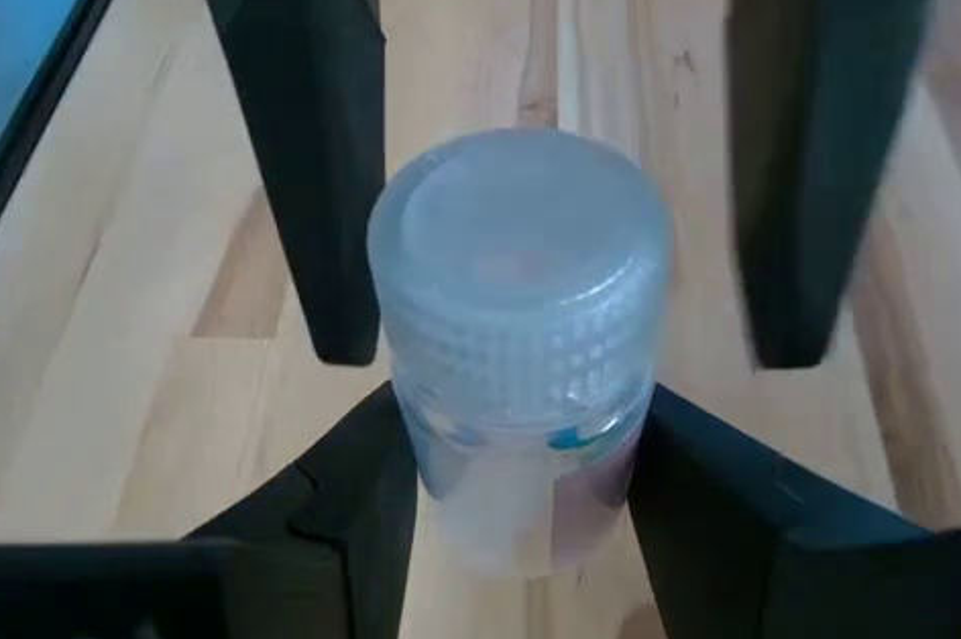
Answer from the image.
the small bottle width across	3.0 cm
